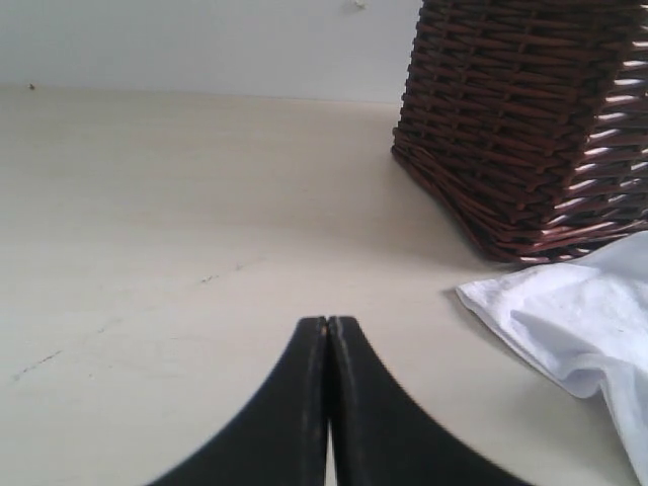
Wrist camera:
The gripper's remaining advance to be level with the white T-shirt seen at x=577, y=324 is 8.5 inches.
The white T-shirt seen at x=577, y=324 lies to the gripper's right.
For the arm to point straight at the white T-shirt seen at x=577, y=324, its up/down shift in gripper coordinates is 5.0 inches down.
